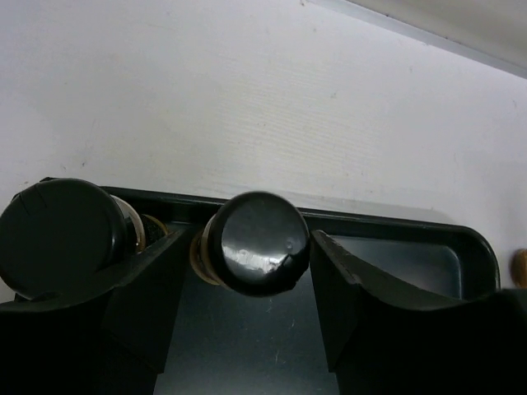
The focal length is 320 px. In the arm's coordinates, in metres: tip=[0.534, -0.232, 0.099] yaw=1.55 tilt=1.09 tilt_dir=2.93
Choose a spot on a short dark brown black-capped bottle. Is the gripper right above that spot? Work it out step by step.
Short dark brown black-capped bottle: at (256, 243)
Going straight down, the gripper lands at: (247, 237)
Error right in the picture ≈ -0.005 m (measured in the arm's xy plane; from this camera angle, the point appears right of the landing spot)
Error up in the picture ≈ -0.004 m
Picture right, in the arm's axes = (cos(yaw), sin(yaw)) = (cos(1.55), sin(1.55)) = (0.021, 1.000)
Picture up, in the arm's axes = (-sin(yaw), cos(yaw)) = (-1.000, 0.021)
Move = error right × picture right + error up × picture up = -0.005 × (0.021, 1.000) + (-0.004) × (-1.000, 0.021) = (0.004, -0.005) m
Goal = tip + move = (0.534, -0.232) + (0.004, -0.005) = (0.538, -0.237) m
Length of the move = √(0.004² + (-0.005)²) = 0.006 m
Lined up (within 0.02 m)? 0.006 < 0.02, so yes
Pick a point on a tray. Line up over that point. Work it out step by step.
Tray: at (445, 262)
Going straight down, the gripper lands at: (247, 237)
Error right in the picture ≈ 0.205 m
Error up in the picture ≈ -0.014 m
Picture right, in the arm's axes = (cos(yaw), sin(yaw)) = (cos(1.55), sin(1.55)) = (0.021, 1.000)
Picture up, in the arm's axes = (-sin(yaw), cos(yaw)) = (-1.000, 0.021)
Move = error right × picture right + error up × picture up = 0.205 × (0.021, 1.000) + (-0.014) × (-1.000, 0.021) = (0.018, 0.205) m
Goal = tip + move = (0.534, -0.232) + (0.018, 0.205) = (0.552, -0.027) m
Length of the move = √(0.018² + 0.205²) = 0.206 m
Lined up before moving (within 0.02 m)? 0.206 ≥ 0.02, so no
